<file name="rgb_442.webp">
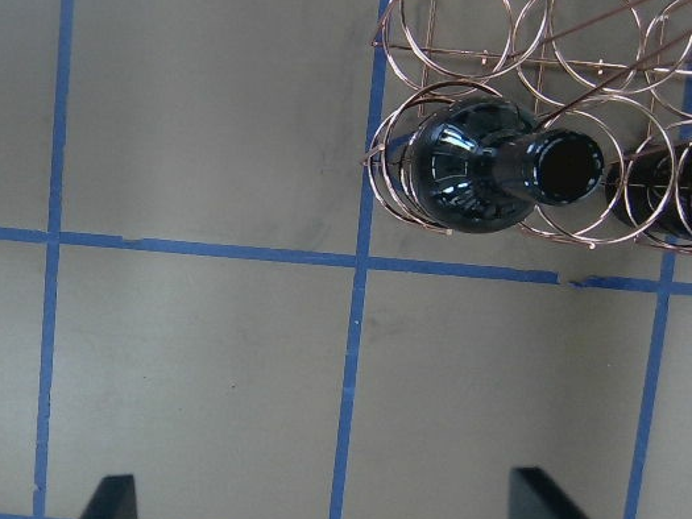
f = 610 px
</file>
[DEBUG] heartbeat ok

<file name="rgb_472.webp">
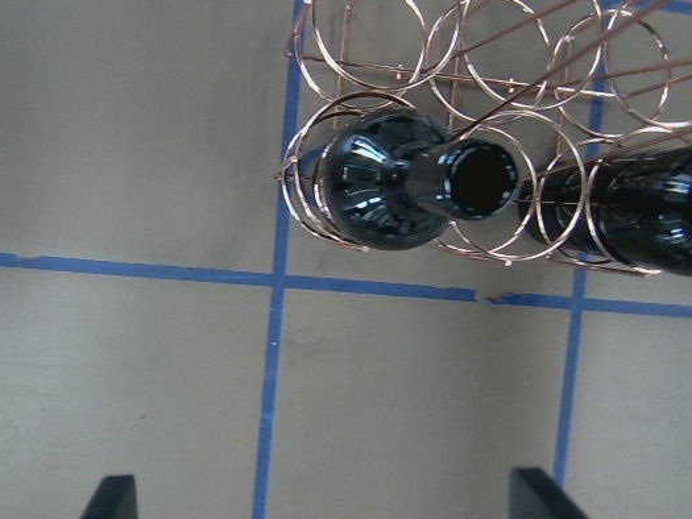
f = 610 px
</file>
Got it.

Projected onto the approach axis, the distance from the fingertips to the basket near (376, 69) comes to 31.0 cm.
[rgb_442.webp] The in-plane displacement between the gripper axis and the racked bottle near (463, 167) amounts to 8.0 cm to the right and 9.1 cm up.
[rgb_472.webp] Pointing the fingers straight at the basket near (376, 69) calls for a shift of 6.4 cm to the right and 17.3 cm up.
